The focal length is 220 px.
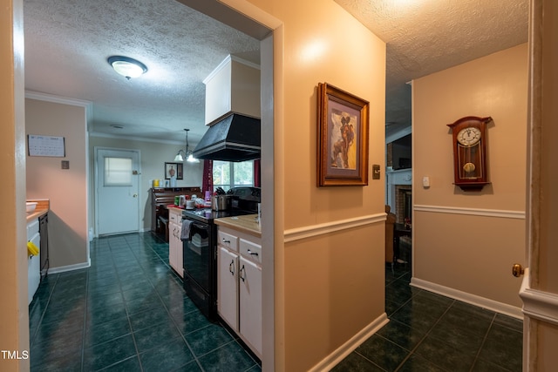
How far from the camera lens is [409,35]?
180 centimetres

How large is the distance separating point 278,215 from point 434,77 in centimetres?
254

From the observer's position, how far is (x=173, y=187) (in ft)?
18.6

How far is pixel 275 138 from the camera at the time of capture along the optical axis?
116 cm

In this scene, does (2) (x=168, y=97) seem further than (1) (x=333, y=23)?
Yes

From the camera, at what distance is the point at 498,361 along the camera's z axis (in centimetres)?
151

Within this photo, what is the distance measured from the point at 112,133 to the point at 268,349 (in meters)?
5.72

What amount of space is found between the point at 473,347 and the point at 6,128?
108 inches

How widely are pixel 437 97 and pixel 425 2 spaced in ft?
4.17

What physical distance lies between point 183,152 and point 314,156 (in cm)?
559

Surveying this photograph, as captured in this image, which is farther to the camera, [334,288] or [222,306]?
[222,306]

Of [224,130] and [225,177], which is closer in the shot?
[224,130]

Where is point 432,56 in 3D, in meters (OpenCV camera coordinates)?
(1.47, -1.24, 2.12)

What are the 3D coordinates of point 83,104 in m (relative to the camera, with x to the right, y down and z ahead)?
(-2.80, -1.16, 3.16)

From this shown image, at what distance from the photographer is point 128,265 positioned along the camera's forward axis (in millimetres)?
3266

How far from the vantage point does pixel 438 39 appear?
1.86 meters

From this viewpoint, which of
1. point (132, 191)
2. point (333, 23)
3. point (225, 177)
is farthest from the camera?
point (225, 177)

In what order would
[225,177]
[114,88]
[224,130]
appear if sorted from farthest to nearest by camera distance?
[225,177], [114,88], [224,130]

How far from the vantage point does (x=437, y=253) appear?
244cm

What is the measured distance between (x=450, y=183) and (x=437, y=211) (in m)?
0.33

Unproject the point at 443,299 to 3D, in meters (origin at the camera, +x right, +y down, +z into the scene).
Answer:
(1.71, 1.18, 2.30)

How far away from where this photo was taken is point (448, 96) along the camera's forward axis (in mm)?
2359

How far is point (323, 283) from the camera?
1.44 metres
